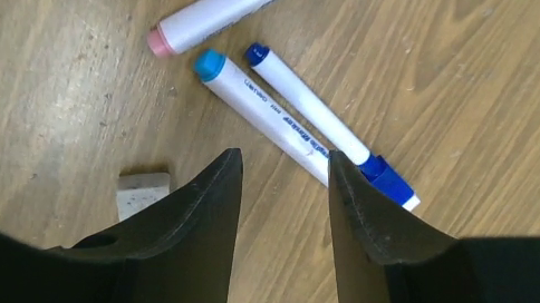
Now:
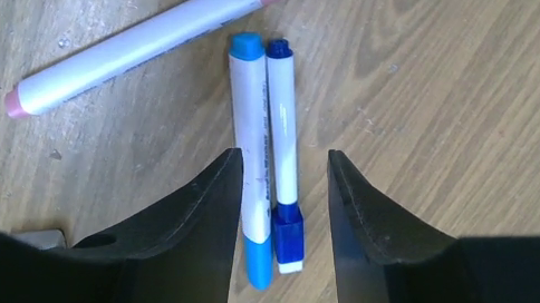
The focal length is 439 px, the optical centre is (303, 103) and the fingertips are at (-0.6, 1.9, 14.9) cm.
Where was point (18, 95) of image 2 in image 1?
[162, 31]
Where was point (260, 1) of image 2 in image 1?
out of view
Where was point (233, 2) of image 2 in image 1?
out of view
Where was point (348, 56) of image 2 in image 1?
out of view
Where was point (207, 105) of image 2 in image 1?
[318, 44]
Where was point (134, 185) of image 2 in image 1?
[242, 127]
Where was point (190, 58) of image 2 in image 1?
out of view
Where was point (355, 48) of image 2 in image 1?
out of view
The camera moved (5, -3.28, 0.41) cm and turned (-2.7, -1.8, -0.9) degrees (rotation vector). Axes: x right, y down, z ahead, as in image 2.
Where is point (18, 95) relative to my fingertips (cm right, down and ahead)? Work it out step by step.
In image 1: (162, 31)
Lens distortion: small
With the camera's turn undone = (162, 31) rotated by (2.7, 1.8, 0.9) degrees = (177, 8)
Disparity in x = 177 - 18 = 159 px
Pixels from centre = 177 - 303 = -126 px
Depth = (focal length * move right - pixels from centre * move ahead) / disparity = (439 * 5 - (-126) * 0.41) / 159 = (2195 - (-51.66)) / 159 = 2246.66 / 159 = 14.1 cm
Right of the camera = (x - centre x) * depth / focal length = (18 - 303) * 14.1 / 439 = -9.2 cm
Down from the camera = (y - centre y) * depth / focal length = (95 - 103) * 14.1 / 439 = -0.3 cm
Offset = (right, down, depth) - fingertips = (-9.2, -0.3, 14.1) - (-0.6, 1.9, 14.9) = (-8.6, -2.2, -0.8) cm
Would the fingertips close on that exact spot? no
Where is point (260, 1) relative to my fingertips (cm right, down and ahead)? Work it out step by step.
In image 1: out of view, so can't triangulate
Estimated depth ~ 14.7 cm
Right of the camera = (x - centre x) * depth / focal length = (260 - 303) * 14.7 / 439 = -1.4 cm
Down from the camera = (y - centre y) * depth / focal length = (1 - 103) * 14.7 / 439 = -3.4 cm
Offset = (right, down, depth) - fingertips = (-1.4, -3.4, 14.7) - (-0.6, 1.9, 14.9) = (-0.8, -5.3, -0.2) cm
Would the fingertips close on that exact spot? no
